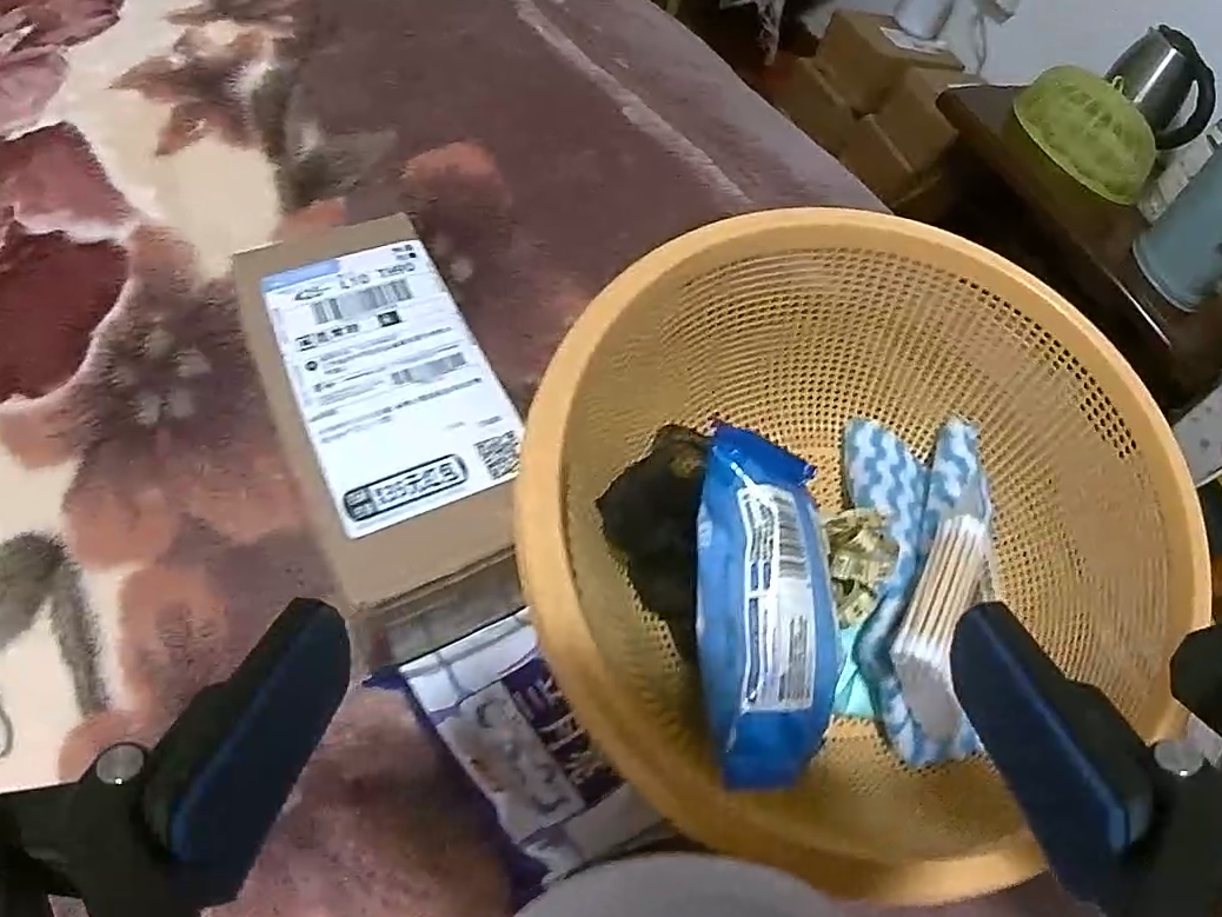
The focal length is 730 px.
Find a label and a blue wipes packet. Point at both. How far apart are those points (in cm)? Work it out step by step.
Label: pixel (379, 407), depth ~ 25.3 cm
Blue wipes packet: pixel (768, 607), depth ~ 22.0 cm
Difference across the image ~ 15.1 cm
Depth difference = 25.3 - 22.0 = 3.3 cm
Distance = sqrt(difference across the image**2 + depth difference**2) = sqrt(15.1**2 + 3.3**2) = 15.5 cm
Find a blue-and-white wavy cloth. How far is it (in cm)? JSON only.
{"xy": [897, 466], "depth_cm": 34.2}
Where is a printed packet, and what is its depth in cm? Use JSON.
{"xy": [520, 749], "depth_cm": 24.5}
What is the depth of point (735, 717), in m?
0.207
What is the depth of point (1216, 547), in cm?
79.8
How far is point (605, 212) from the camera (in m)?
0.417
